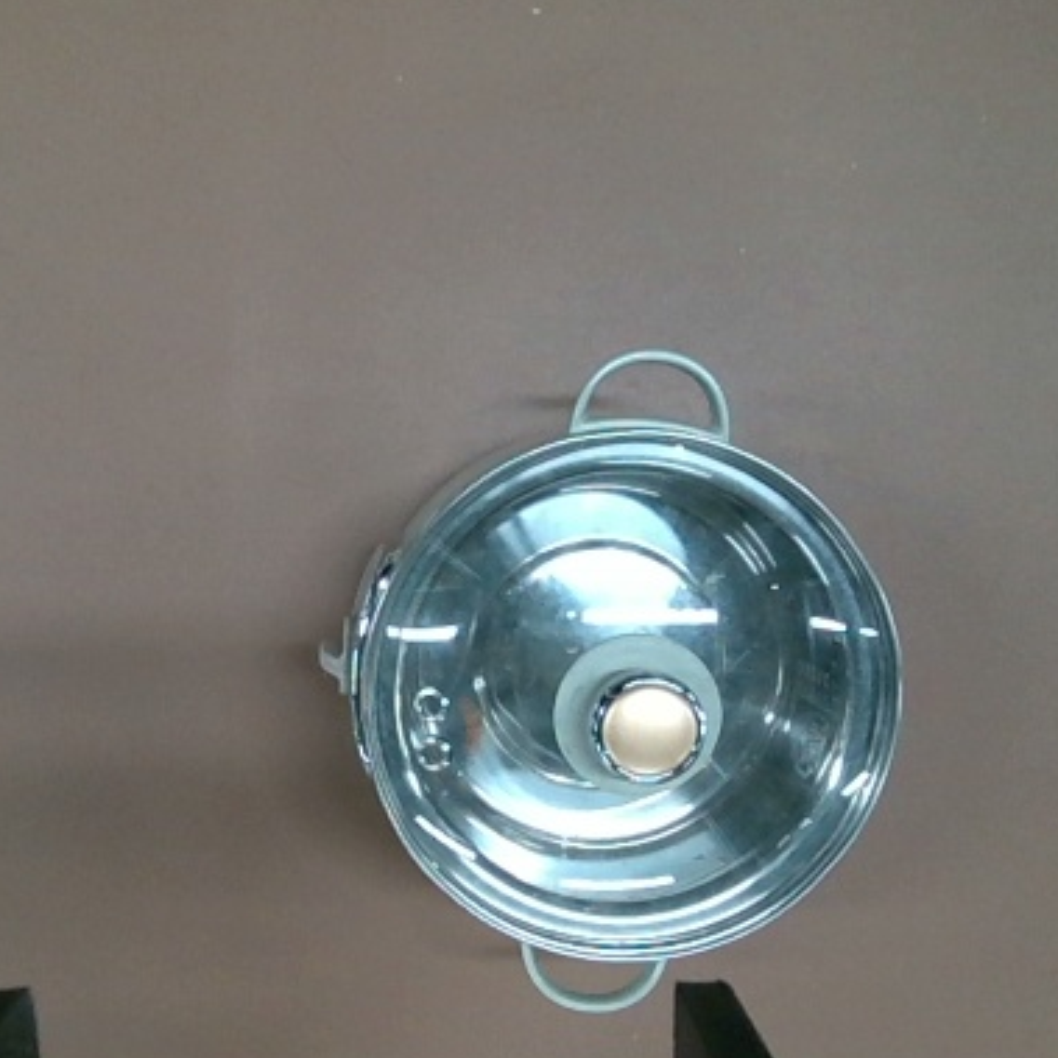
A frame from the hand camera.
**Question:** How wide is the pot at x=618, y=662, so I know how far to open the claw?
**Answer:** It measures about 239 mm.

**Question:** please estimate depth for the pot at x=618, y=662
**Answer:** About 442 mm from the camera.

